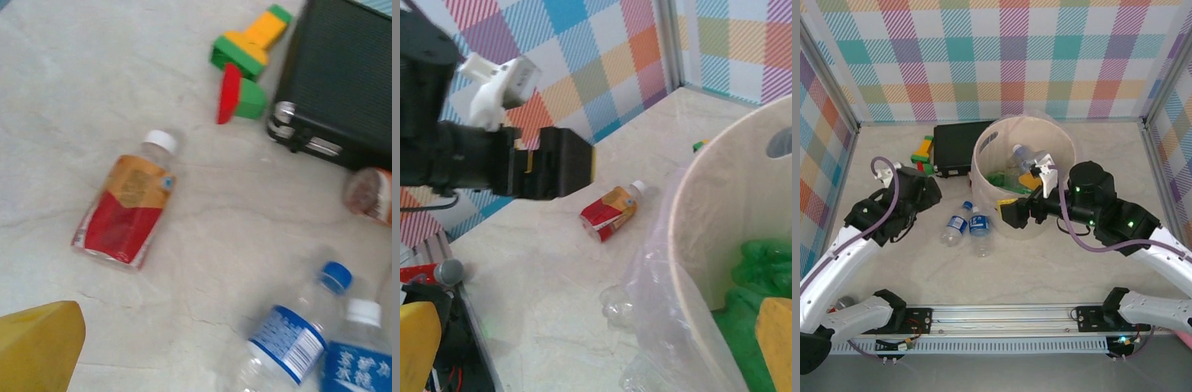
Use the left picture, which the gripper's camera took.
The arm's lateral step to align the jaws with the red-labelled bottle @ (123, 208) is 9.7 cm to the left.
For the fingertips to be even with the red-labelled bottle @ (123, 208), the arm must advance 16.4 cm.
